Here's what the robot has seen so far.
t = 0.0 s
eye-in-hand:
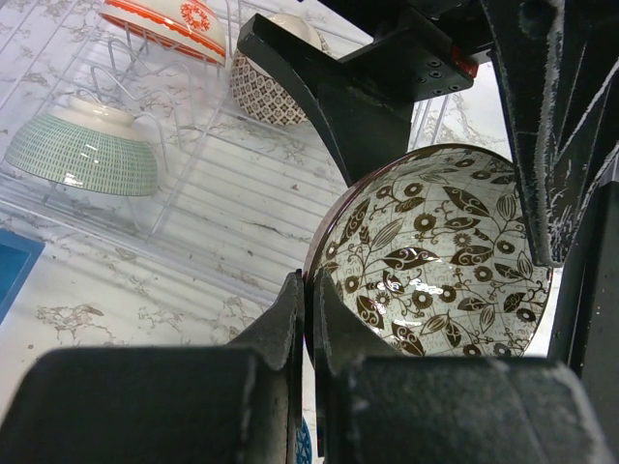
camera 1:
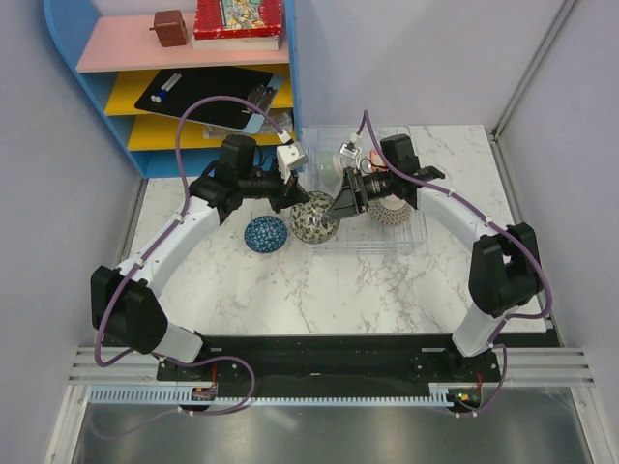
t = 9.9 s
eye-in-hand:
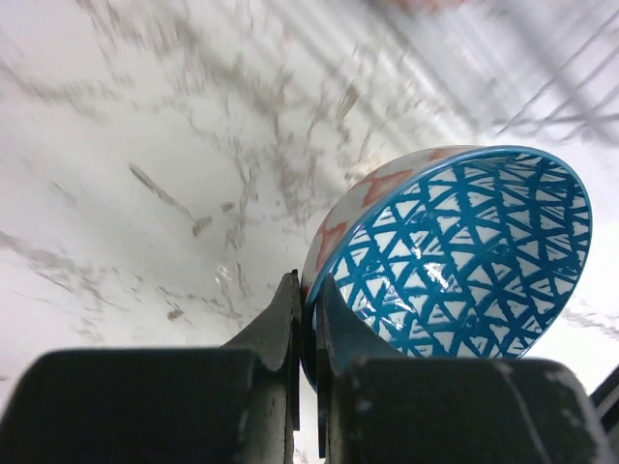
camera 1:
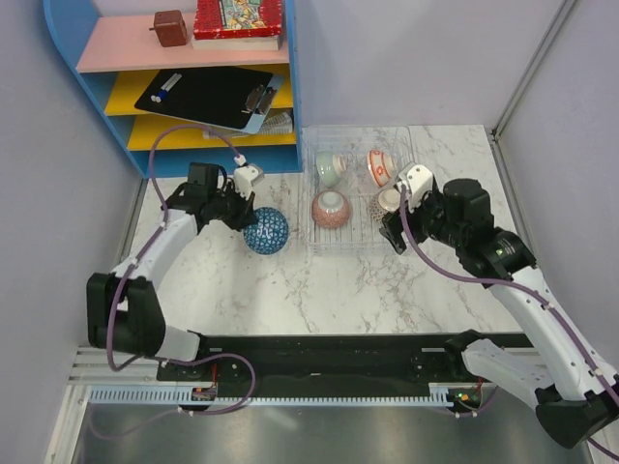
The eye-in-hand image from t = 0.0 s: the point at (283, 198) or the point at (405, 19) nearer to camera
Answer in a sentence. Of the point at (283, 198) and the point at (405, 19), the camera is closer to the point at (405, 19).
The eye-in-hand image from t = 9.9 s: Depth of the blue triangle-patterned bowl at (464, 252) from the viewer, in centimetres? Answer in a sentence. The blue triangle-patterned bowl at (464, 252) sits 17.8 cm from the camera.
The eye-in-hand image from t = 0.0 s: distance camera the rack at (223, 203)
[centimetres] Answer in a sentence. The rack at (223, 203) sits 39.5 cm from the camera.
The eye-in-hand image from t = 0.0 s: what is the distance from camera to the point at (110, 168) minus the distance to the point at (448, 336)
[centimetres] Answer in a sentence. Seen from the camera, the point at (110, 168) lies further off than the point at (448, 336) by about 8.8 cm.
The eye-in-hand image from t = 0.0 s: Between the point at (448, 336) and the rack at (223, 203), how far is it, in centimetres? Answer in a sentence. As the crow flies, the rack at (223, 203) to the point at (448, 336) is 27.3 cm.
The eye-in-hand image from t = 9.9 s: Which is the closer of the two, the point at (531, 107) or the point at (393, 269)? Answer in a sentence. Of the point at (531, 107) and the point at (393, 269), the one in front from the camera's view is the point at (393, 269).
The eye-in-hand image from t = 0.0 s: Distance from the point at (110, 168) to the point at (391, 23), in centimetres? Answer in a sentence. The point at (391, 23) and the point at (110, 168) sit about 22.6 cm from each other.
